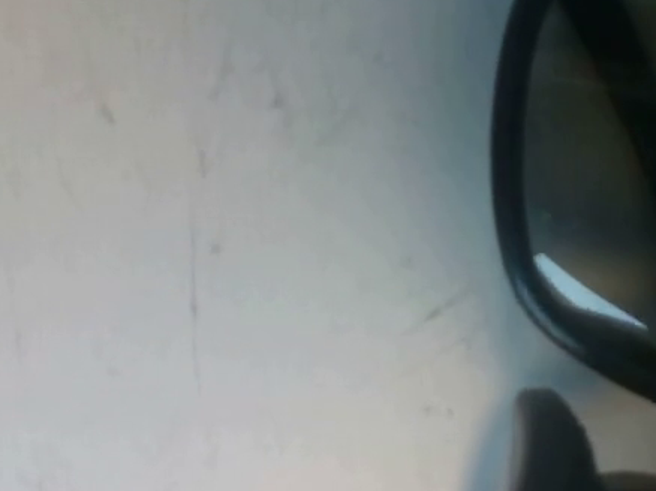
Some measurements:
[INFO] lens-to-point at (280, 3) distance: 0.128 m
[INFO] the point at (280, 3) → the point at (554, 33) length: 0.038 m
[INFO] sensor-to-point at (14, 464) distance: 0.146 m
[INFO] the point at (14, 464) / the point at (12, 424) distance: 0.007 m
